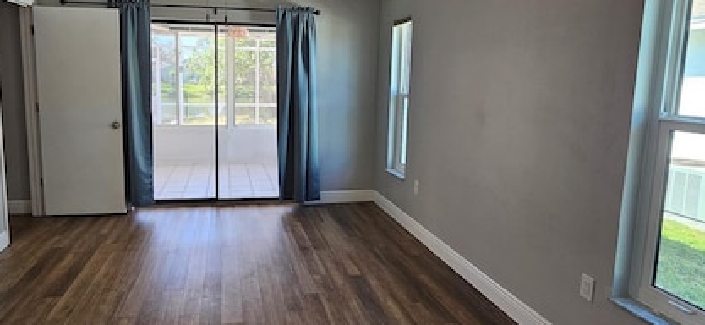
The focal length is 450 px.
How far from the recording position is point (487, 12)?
297cm

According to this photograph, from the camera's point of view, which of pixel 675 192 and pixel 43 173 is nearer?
pixel 675 192

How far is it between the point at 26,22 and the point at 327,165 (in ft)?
10.6

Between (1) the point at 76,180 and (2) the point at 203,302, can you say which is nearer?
(2) the point at 203,302

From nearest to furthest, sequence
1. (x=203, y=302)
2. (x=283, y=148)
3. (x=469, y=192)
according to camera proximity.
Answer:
(x=203, y=302), (x=469, y=192), (x=283, y=148)

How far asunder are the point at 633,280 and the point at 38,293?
323cm

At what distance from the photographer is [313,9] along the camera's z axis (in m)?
4.60

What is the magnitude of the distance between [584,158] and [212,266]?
2434 millimetres

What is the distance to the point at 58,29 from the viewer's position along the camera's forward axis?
12.5 ft

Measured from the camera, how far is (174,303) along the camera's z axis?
8.74 ft

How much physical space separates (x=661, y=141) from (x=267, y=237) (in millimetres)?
2826

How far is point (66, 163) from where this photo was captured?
13.3ft

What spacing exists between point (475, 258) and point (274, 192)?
2882 millimetres

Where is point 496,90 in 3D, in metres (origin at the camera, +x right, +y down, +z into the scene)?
(0.88, -0.45, 2.93)

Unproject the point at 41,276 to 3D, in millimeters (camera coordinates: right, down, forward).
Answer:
(-2123, 779, 2897)

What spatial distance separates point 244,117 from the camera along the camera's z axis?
7.08 meters

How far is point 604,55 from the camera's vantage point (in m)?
2.11

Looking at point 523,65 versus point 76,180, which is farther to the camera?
point 76,180

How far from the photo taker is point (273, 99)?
717cm

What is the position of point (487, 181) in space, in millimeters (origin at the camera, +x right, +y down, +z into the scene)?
(851, 119, 3032)

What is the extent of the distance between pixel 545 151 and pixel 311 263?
1.77 m

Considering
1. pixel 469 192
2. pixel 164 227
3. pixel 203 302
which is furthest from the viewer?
pixel 164 227

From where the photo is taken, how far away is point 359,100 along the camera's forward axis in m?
5.00
